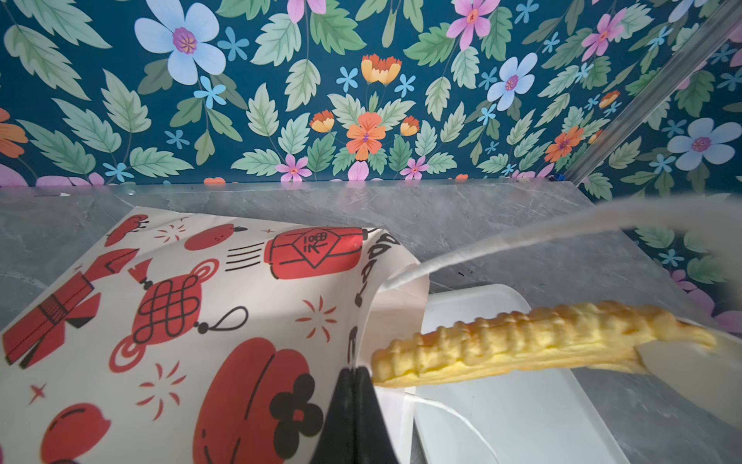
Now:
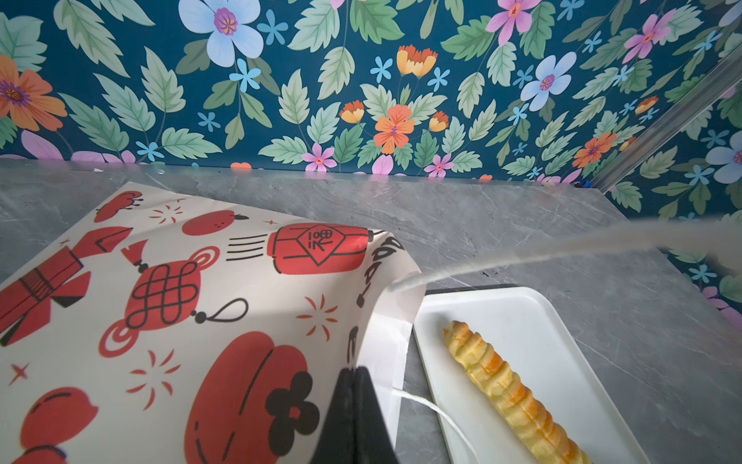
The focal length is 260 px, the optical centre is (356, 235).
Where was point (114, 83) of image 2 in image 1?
[75, 106]
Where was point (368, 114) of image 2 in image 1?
[338, 122]
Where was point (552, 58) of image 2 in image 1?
[514, 59]
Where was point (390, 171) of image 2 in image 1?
[366, 176]
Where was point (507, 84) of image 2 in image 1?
[473, 86]
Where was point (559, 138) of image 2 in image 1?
[529, 135]
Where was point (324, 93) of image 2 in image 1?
[292, 105]
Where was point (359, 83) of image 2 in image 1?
[327, 93]
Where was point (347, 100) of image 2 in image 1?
[316, 110]
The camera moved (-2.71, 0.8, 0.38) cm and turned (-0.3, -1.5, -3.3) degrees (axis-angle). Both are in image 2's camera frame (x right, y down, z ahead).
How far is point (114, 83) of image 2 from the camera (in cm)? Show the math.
In image 1: (75, 106)
Lens distortion: small, but non-square pixels can throw off triangulation
Depth ≈ 32.0 cm
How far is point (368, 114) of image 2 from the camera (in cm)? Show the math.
In image 1: (338, 122)
Lens distortion: small, but non-square pixels can throw off triangulation
Depth ≈ 41.8 cm
